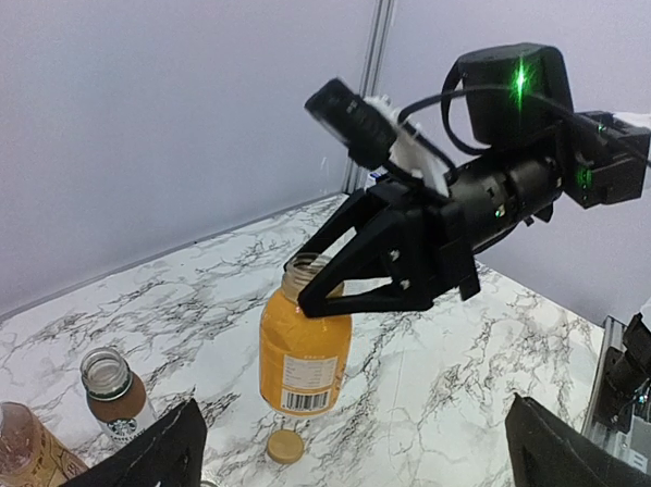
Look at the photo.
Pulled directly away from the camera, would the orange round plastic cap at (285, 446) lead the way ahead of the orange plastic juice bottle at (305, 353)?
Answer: yes
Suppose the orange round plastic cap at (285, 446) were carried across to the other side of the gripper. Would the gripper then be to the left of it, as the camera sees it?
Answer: yes
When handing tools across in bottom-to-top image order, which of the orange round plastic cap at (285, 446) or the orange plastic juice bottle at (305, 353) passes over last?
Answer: the orange plastic juice bottle
